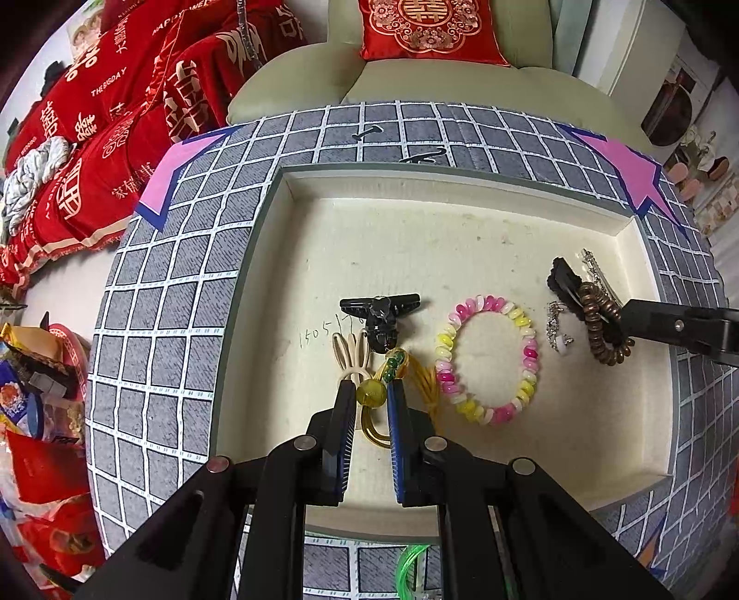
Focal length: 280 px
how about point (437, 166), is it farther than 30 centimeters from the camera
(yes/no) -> no
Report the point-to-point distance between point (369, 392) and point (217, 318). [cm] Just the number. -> 12.0
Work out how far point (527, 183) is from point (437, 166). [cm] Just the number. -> 6.6
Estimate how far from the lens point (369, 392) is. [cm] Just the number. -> 12.1
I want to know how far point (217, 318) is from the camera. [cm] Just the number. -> 17.3
